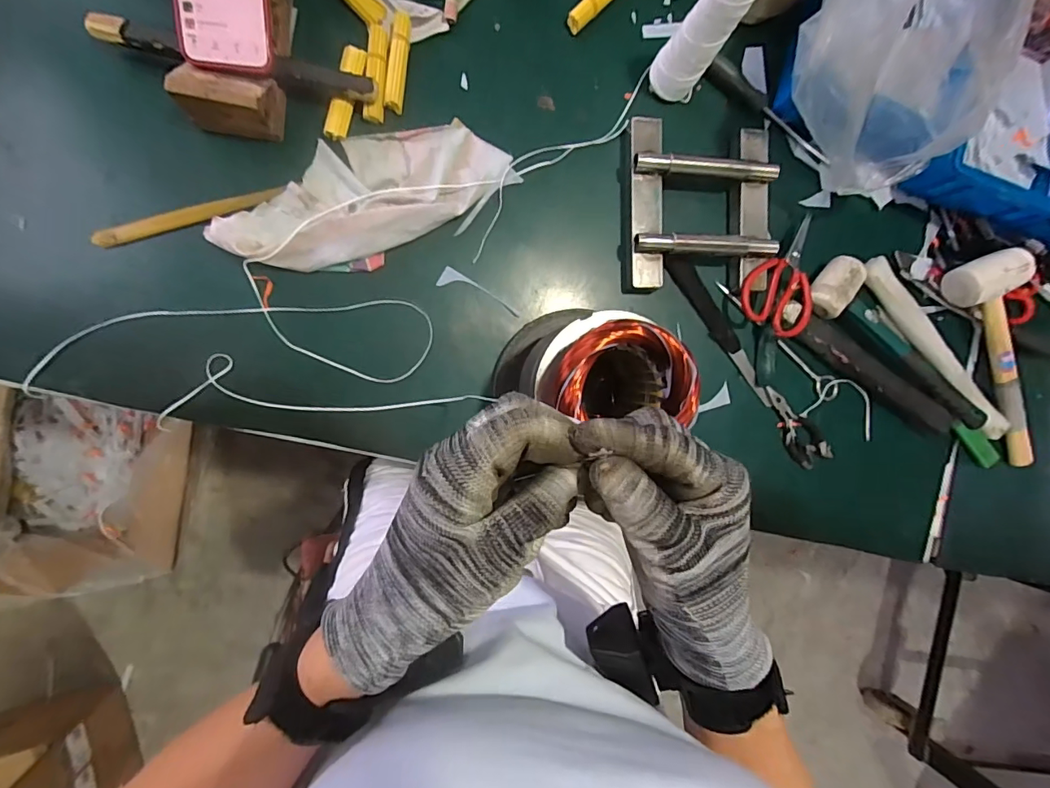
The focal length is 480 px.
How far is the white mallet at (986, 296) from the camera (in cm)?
63.0
